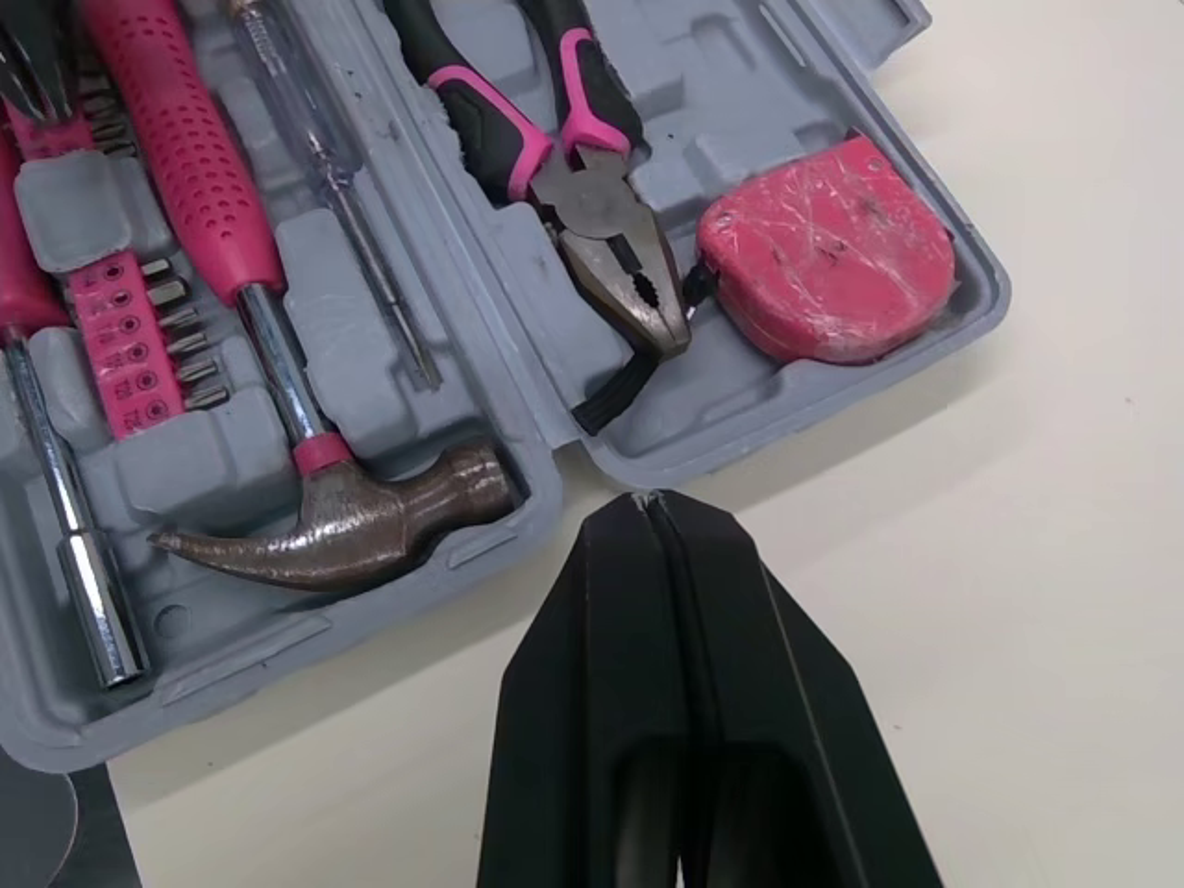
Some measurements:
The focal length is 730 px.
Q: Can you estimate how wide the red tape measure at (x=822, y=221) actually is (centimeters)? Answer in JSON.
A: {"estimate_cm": 5.7}
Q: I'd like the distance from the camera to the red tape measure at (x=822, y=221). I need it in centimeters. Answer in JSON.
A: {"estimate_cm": 17.9}
